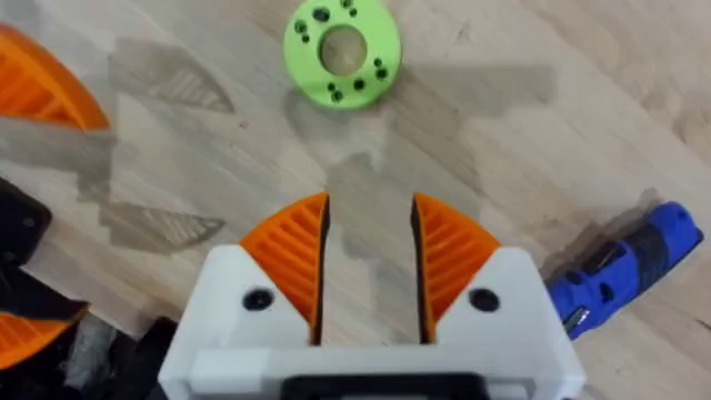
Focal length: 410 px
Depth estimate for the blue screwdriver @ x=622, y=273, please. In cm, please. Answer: 32.7 centimeters
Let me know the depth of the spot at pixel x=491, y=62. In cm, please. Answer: 32.3 centimeters
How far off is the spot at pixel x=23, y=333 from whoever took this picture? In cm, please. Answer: 19.7 centimeters
